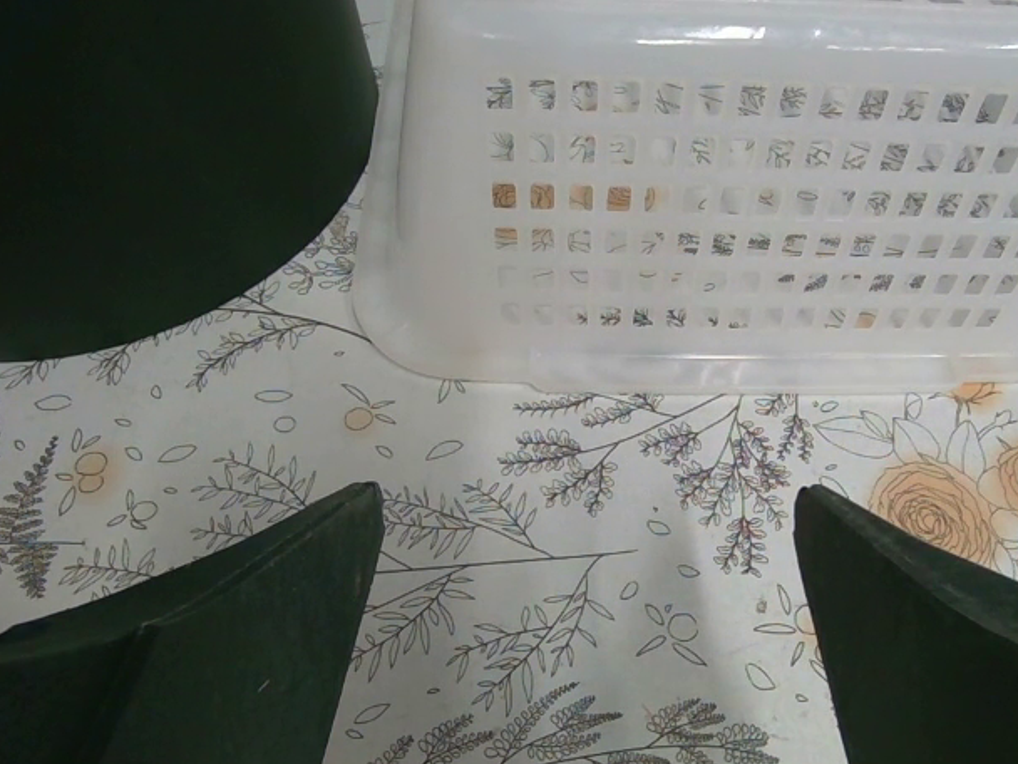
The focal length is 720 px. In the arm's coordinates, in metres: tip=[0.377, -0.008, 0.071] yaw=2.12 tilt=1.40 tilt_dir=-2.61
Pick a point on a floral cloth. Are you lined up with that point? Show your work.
Floral cloth: pixel (585, 659)
Spot straight below the gripper: (581, 586)
Gap right in the image ≈ 0.001 m
Gap up in the image ≈ -0.019 m
Image right, in the arm's axes = (cos(yaw), sin(yaw)) = (cos(2.12), sin(2.12)) = (-0.522, 0.853)
Image up, in the arm's axes = (-sin(yaw), cos(yaw)) = (-0.853, -0.522)
Move = gap right × image right + gap up × image up = 0.001 × (-0.522, 0.853) + (-0.019) × (-0.853, -0.522) = (0.016, 0.011) m
Goal = tip + move = (0.377, -0.008) + (0.016, 0.011) = (0.393, 0.003) m
Length of the move = √(0.016² + 0.011²) = 0.019 m
Lined up (within 0.02 m)? 0.019 < 0.02, so yes
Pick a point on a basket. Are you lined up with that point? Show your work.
Basket: pixel (714, 195)
Spot straight below the gripper: (581, 586)
Gap right in the image ≈ 0.033 m
Gap up in the image ≈ 0.090 m
Image right, in the arm's axes = (cos(yaw), sin(yaw)) = (cos(2.12), sin(2.12)) = (-0.522, 0.853)
Image up, in the arm's axes = (-sin(yaw), cos(yaw)) = (-0.853, -0.522)
Move = gap right × image right + gap up × image up = 0.033 × (-0.522, 0.853) + 0.090 × (-0.853, -0.522) = (-0.094, -0.019) m
Goal = tip + move = (0.377, -0.008) + (-0.094, -0.019) = (0.283, -0.027) m
Length of the move = √((-0.094)² + (-0.019)²) = 0.096 m
Lined up (within 0.02 m)? 0.096 ≥ 0.02, so no
